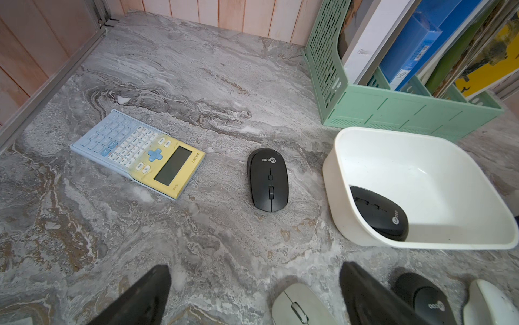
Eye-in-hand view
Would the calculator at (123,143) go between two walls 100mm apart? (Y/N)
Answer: Y
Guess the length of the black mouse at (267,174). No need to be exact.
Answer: That's around 89mm.
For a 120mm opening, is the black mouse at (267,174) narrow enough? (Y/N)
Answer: Y
